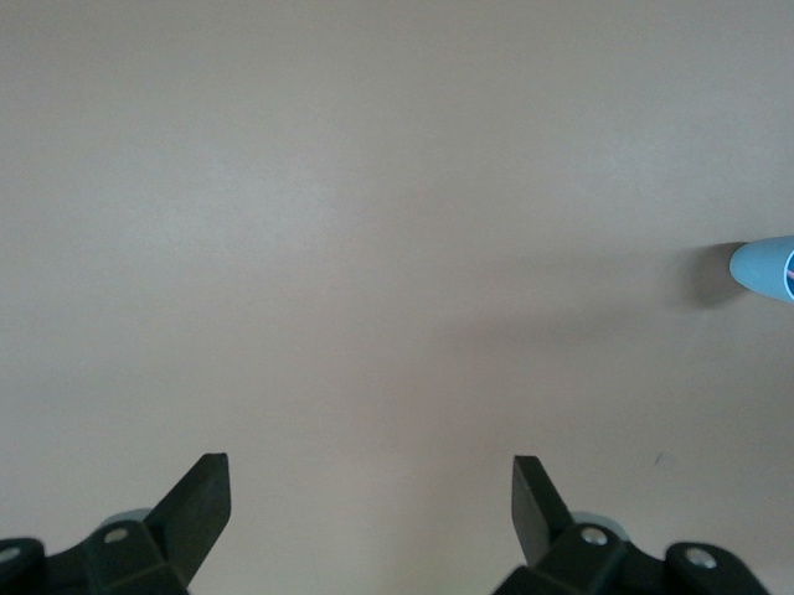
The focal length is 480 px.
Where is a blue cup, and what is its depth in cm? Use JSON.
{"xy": [762, 263], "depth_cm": 52.7}
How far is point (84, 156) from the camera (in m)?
0.58
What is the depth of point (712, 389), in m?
0.61
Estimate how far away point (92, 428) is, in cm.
63.0
